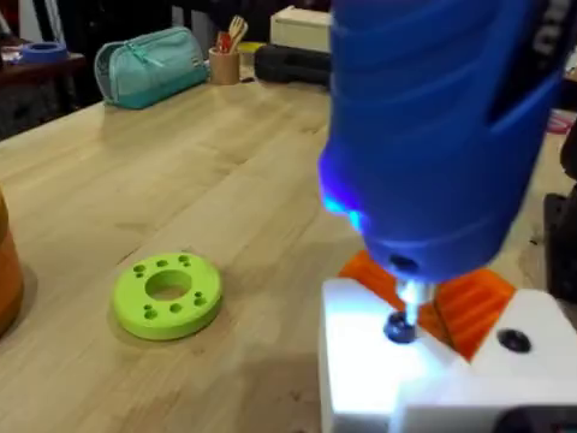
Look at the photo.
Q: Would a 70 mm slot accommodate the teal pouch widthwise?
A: No.
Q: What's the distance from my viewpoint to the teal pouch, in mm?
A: About 715 mm.
